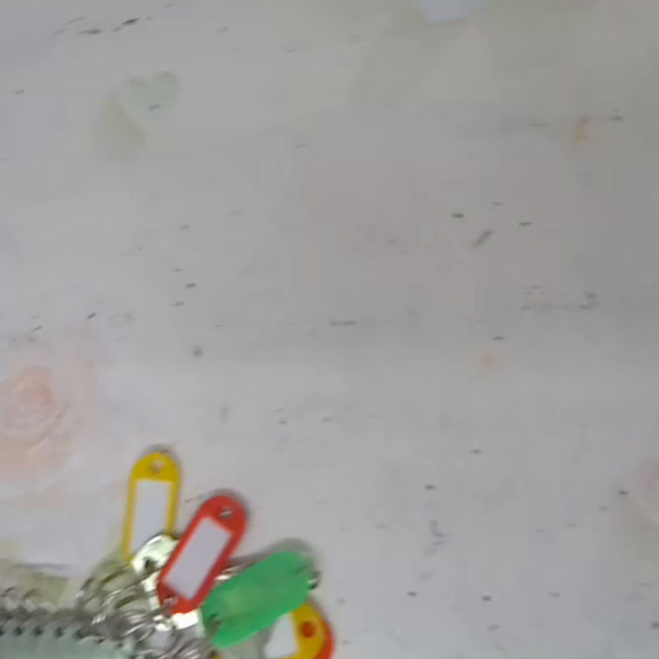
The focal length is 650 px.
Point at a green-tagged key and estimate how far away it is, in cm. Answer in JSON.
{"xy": [274, 583], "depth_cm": 26.1}
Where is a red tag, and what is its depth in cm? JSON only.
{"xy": [217, 527], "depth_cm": 27.7}
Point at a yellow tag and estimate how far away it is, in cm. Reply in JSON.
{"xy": [152, 503], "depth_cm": 28.7}
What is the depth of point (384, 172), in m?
0.30
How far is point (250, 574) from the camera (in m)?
0.27
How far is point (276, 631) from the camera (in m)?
0.26
